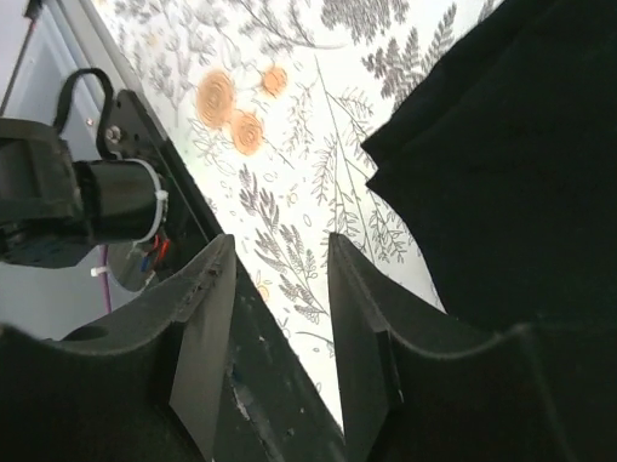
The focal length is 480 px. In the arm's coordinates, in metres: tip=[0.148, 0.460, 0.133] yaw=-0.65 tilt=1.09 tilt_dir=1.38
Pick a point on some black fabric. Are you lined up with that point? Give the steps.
Black fabric: pixel (529, 180)
Where the gripper would land if it went straight down: (420, 233)
Offset right in the picture ≈ 0.049 m
Offset up in the picture ≈ 0.023 m
Picture right, in the arm's axes = (cos(yaw), sin(yaw)) = (cos(-0.65), sin(-0.65)) = (0.796, -0.605)
Picture up, in the arm's axes = (-sin(yaw), cos(yaw)) = (0.605, 0.796)
Move = offset right · picture right + offset up · picture up = 0.049 · (0.796, -0.605) + 0.023 · (0.605, 0.796) = (0.053, -0.011) m
Goal = tip + move = (0.148, 0.460) + (0.053, -0.011) = (0.201, 0.449) m
Distance to move = √(0.053² + (-0.011)²) = 0.054 m
Lined up (within 0.02 m)? 0.054 ≥ 0.02, so no
